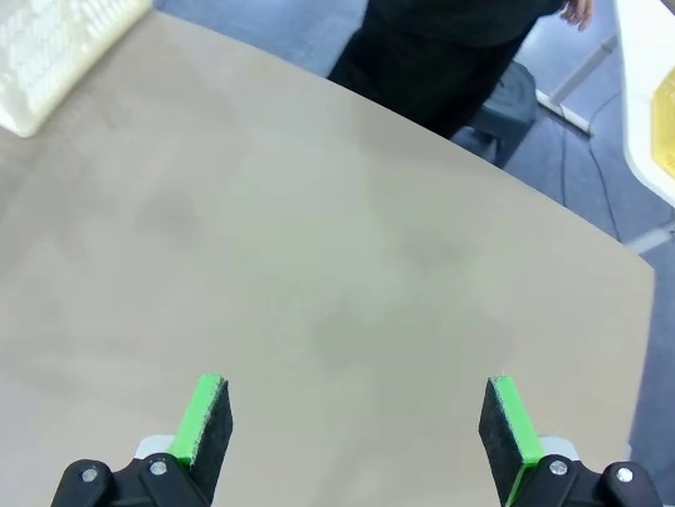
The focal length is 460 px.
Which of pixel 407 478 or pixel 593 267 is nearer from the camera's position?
pixel 407 478

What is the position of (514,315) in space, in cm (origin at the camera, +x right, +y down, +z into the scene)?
(19.5, 6.8, 47.2)

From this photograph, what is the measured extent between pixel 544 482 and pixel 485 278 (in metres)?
0.417

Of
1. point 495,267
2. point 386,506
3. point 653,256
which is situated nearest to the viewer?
point 386,506

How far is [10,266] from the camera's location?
381mm

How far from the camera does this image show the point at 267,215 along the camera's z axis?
453 millimetres

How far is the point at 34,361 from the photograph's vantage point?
35.8 centimetres

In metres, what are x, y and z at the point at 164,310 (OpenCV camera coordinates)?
(-0.162, 0.052, 0.402)

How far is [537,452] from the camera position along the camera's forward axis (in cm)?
9.2

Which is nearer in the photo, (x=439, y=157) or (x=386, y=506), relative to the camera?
(x=386, y=506)

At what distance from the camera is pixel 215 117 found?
1.574 ft

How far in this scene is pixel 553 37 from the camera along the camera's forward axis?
1992 millimetres

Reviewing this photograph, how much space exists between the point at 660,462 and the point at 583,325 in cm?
153.7

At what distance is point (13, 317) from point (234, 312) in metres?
0.231

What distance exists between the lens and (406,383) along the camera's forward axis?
0.425 meters

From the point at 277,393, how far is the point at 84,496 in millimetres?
334

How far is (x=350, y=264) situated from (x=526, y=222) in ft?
0.754

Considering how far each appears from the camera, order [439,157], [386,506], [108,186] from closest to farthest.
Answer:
1. [386,506]
2. [108,186]
3. [439,157]

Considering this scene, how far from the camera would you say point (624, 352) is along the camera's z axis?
0.488 metres

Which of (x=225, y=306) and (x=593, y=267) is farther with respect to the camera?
(x=593, y=267)

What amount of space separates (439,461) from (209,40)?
54.9 cm

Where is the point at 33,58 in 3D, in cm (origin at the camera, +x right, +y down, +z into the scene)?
(-31.9, -20.4, 36.7)

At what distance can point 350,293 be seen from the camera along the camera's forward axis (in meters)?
0.443
